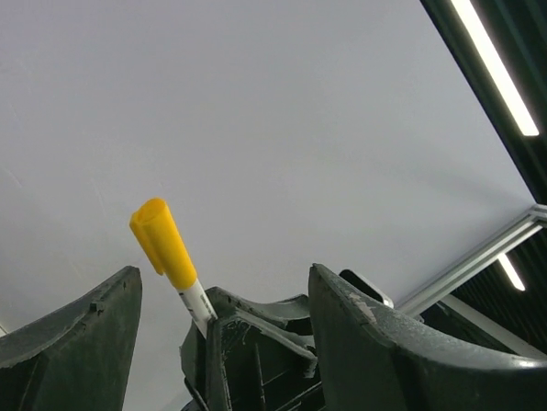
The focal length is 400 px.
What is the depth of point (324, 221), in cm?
76.3
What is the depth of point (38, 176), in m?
0.709
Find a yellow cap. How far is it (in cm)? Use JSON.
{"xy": [152, 225], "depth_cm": 12.5}
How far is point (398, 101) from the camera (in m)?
0.726
